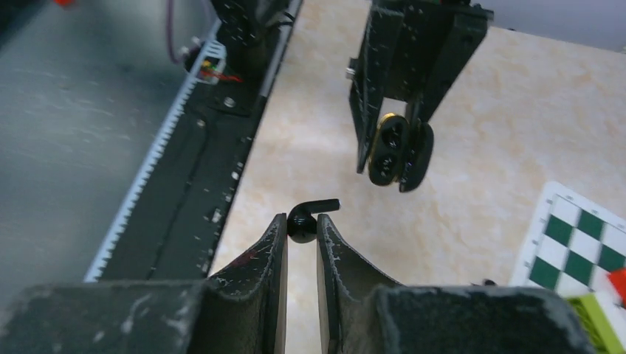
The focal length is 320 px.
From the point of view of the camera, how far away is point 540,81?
22.65 inches

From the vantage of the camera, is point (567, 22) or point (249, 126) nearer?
point (249, 126)

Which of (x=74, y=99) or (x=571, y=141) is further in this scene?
(x=571, y=141)

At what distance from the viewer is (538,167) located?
1.605 ft

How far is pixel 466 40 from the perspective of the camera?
0.199m

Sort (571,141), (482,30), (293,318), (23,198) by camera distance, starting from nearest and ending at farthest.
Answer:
1. (482,30)
2. (293,318)
3. (23,198)
4. (571,141)

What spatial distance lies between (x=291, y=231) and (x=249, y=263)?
5.3 cm

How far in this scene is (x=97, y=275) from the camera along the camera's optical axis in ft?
1.200

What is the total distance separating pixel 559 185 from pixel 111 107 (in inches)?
26.89

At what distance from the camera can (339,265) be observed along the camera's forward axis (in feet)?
0.292

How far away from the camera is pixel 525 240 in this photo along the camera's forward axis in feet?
1.418

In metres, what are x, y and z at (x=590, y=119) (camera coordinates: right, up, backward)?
(0.477, 0.104, -0.543)

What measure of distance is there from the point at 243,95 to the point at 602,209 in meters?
0.562

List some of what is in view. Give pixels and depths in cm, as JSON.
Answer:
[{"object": "case", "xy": [393, 151], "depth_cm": 23.0}]

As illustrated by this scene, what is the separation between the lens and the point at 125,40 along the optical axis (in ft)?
1.750

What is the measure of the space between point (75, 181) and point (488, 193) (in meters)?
0.569

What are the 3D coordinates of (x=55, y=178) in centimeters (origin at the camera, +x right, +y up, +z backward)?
(-33.9, 0.2, -41.5)

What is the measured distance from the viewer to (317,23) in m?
0.595
